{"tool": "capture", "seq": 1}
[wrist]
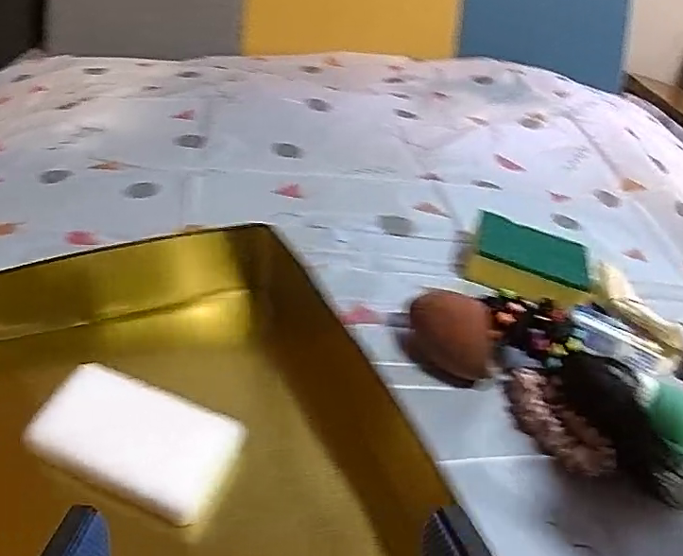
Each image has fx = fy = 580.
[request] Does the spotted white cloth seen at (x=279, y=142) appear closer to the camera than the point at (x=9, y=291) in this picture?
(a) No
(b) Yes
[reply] a
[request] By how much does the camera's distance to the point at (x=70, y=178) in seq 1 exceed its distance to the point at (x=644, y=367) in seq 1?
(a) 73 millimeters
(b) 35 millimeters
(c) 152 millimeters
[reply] c
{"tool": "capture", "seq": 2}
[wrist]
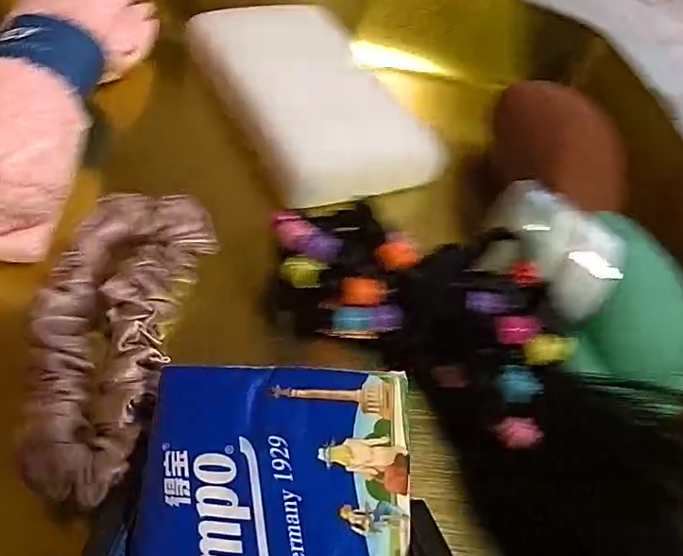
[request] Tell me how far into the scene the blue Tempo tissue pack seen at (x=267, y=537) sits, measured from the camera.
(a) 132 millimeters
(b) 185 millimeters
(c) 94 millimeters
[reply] c
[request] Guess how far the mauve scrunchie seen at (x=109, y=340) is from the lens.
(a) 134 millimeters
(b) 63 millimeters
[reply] a
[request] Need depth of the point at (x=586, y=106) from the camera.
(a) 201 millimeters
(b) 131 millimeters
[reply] a
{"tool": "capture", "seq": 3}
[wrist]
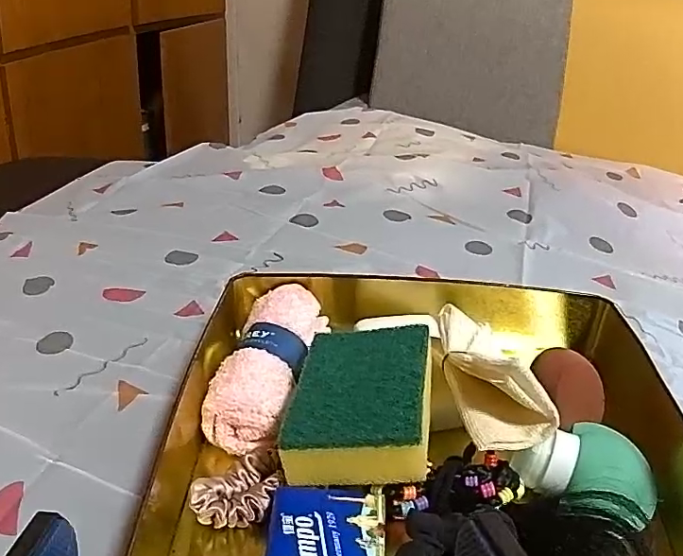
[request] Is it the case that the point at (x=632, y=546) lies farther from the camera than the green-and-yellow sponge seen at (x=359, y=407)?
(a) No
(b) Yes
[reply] a
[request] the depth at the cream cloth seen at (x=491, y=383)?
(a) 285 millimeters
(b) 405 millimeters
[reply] a
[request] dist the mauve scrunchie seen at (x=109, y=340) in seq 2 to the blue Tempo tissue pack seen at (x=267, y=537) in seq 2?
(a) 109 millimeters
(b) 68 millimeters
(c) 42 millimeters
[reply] b
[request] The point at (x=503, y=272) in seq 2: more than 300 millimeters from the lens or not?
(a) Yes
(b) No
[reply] b
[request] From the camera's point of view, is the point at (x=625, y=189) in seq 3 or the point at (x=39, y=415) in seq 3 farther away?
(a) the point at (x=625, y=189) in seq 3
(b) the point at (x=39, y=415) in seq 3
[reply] a
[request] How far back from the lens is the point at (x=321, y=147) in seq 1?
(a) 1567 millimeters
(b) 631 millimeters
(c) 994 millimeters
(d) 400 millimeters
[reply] b
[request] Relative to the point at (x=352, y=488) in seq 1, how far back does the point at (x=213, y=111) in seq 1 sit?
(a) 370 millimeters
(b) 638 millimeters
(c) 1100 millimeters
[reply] a
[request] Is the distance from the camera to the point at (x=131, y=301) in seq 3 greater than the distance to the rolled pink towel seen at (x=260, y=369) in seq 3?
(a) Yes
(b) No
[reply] a
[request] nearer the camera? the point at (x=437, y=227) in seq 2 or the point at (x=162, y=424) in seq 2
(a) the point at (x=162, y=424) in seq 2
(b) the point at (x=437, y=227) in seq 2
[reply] a
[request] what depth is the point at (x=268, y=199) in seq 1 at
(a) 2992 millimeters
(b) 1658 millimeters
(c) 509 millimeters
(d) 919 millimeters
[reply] c
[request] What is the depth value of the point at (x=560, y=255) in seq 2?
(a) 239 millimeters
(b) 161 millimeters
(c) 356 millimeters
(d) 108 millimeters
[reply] b
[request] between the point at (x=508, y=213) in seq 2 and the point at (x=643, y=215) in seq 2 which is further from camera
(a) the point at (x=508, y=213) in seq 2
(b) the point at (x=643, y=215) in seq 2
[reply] b
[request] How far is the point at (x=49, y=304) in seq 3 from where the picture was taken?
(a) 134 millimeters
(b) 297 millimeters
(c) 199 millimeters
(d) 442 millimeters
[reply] d
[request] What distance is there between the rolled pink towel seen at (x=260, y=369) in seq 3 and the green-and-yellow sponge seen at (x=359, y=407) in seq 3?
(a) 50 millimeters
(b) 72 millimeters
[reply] b
